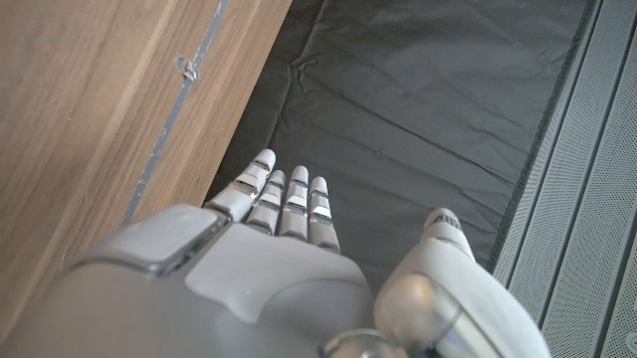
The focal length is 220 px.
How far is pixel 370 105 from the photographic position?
0.610 metres

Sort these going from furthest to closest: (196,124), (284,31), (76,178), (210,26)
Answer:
(284,31) → (196,124) → (210,26) → (76,178)

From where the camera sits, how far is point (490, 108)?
677 millimetres

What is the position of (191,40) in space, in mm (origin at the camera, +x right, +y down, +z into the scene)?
(-155, -160, 261)

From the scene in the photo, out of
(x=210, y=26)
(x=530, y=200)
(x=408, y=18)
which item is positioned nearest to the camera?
(x=210, y=26)

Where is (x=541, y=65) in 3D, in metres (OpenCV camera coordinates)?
(0.688, -0.353, 0.693)

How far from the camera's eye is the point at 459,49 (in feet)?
2.137

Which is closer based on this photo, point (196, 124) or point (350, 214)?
point (196, 124)

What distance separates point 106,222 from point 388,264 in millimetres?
602

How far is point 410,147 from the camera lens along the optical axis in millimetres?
634

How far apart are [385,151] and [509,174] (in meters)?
0.422

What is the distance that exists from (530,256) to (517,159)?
858mm

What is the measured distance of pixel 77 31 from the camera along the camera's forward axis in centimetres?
14.9

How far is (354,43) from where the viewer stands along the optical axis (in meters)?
0.598

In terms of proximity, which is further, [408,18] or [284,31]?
[408,18]

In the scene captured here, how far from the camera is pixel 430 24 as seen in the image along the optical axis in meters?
0.633

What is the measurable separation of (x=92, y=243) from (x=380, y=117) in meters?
0.604

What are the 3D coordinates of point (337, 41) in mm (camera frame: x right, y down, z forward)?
(41, -359, 590)

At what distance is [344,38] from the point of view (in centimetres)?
59.3

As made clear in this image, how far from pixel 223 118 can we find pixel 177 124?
0.482 ft

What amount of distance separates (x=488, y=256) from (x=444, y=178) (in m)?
0.278

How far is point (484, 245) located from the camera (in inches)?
27.19
